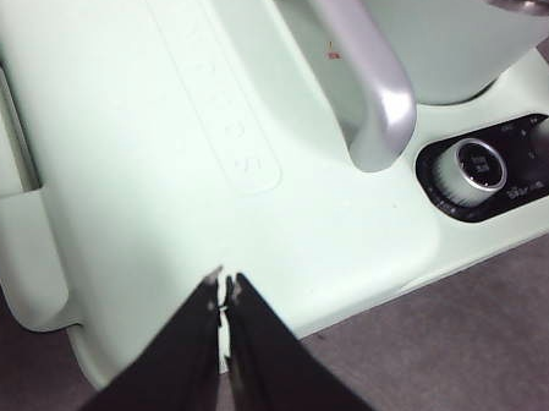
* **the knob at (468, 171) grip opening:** 0.037 metres.
